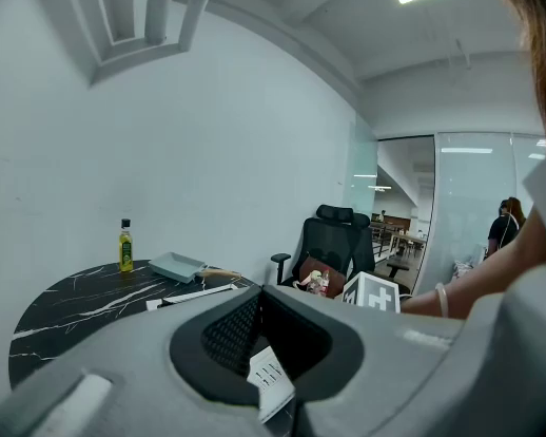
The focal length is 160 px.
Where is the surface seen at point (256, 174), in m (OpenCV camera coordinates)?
(-0.122, -0.329, 1.161)

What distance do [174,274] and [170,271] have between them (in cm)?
2.1

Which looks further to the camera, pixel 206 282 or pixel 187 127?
pixel 187 127

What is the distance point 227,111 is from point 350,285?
3.882ft

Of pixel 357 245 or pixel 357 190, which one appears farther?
pixel 357 190

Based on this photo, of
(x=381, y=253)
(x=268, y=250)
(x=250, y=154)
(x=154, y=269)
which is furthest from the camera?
(x=381, y=253)

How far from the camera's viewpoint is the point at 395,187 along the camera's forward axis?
369.6 centimetres

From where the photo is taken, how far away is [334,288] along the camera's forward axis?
112.8 centimetres

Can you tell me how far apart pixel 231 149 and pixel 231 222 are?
1.677ft

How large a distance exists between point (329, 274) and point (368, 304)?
3.660 ft

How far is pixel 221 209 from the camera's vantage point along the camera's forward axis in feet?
3.433

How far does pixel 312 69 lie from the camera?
1.359 m

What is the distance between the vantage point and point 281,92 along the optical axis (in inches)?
46.00

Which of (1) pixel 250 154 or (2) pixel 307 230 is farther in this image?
(2) pixel 307 230

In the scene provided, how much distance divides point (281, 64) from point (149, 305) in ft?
6.169

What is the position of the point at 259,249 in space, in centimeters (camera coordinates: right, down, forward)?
(-10.6, 25.5, 128.7)

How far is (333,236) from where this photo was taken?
145.8cm

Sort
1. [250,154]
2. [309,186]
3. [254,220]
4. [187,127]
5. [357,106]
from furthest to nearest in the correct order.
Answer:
[357,106]
[309,186]
[254,220]
[250,154]
[187,127]

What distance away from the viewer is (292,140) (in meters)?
1.314

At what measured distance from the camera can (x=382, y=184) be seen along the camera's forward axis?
12.887 ft

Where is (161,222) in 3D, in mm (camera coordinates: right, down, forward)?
(-664, 30, 832)

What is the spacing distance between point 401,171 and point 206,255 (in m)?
4.825

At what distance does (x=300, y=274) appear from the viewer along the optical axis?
4.276 ft
